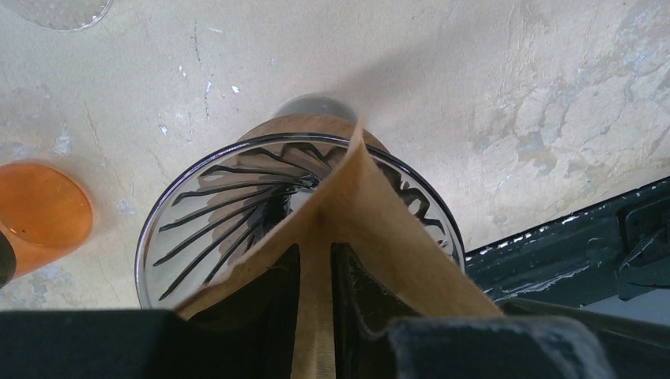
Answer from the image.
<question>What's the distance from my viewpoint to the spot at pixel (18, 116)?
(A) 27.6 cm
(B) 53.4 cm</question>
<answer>(A)</answer>
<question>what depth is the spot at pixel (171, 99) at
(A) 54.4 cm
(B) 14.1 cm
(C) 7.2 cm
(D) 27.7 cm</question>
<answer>(D)</answer>
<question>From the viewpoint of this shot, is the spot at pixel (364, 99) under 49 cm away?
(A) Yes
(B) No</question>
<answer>(A)</answer>
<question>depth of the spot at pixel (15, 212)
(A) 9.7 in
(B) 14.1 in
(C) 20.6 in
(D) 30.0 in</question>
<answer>(A)</answer>
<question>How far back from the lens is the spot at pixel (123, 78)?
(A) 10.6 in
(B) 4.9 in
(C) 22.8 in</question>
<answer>(A)</answer>
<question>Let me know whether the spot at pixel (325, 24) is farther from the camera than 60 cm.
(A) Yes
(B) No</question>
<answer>(B)</answer>
